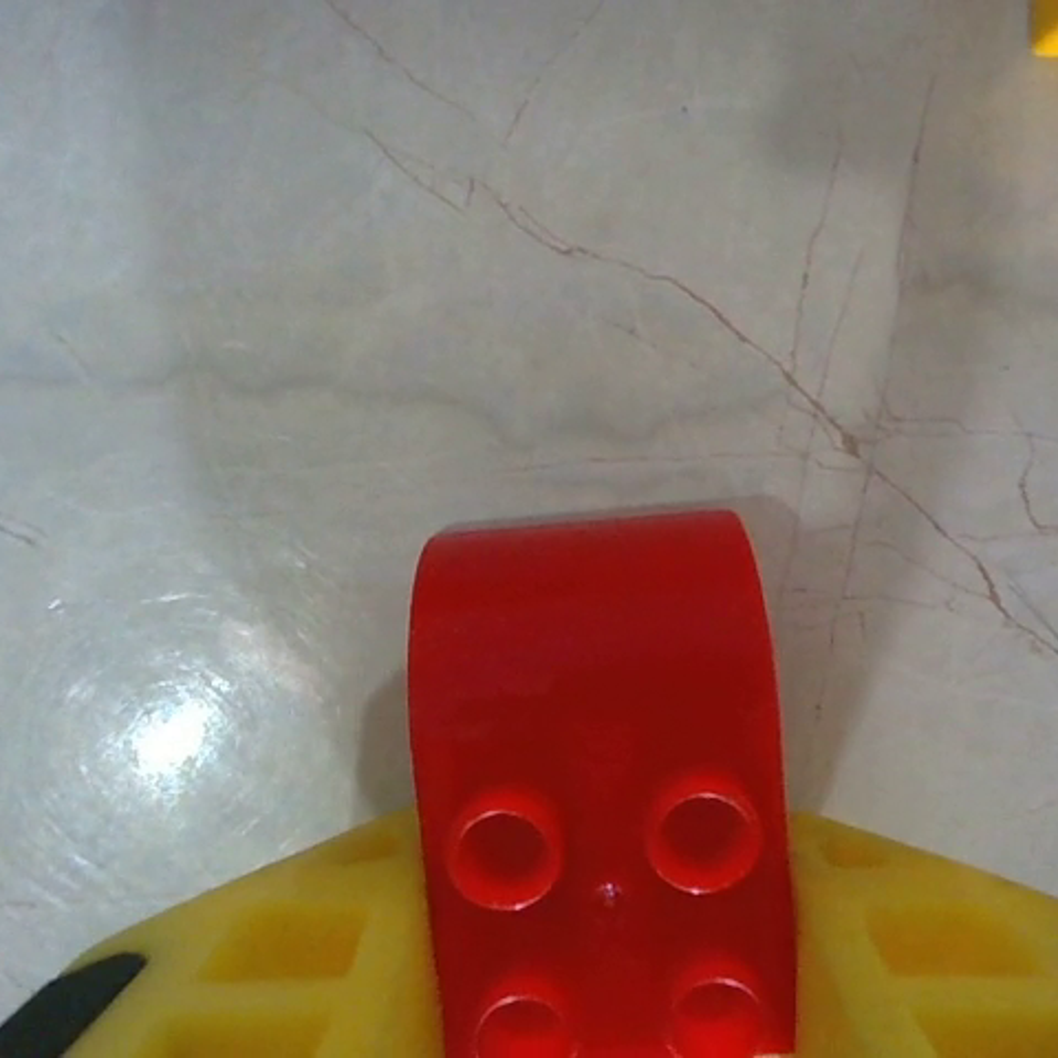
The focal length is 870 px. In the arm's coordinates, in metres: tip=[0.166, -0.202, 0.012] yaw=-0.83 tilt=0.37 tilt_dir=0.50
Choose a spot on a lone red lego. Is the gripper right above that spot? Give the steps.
Lone red lego: at (600, 750)
Going straight down, the gripper lands at: (616, 859)
Offset right in the image ≈ -0.004 m
Offset up in the image ≈ 0.020 m
Image right, in the arm's axes = (cos(yaw), sin(yaw)) = (cos(-0.83), sin(-0.83)) = (0.675, -0.738)
Image up, in the arm's axes = (-sin(yaw), cos(yaw)) = (0.738, 0.675)
Move = offset right × image right + offset up × image up = -0.004 × (0.675, -0.738) + 0.020 × (0.738, 0.675) = (0.012, 0.016) m
Target = tip + move = (0.166, -0.202) + (0.012, 0.016) = (0.178, -0.186) m
Distance to move = √(0.012² + 0.016²) = 0.02000 m
Lined up (within 0.02 m)? 0.02000 ≥ 0.02, so no
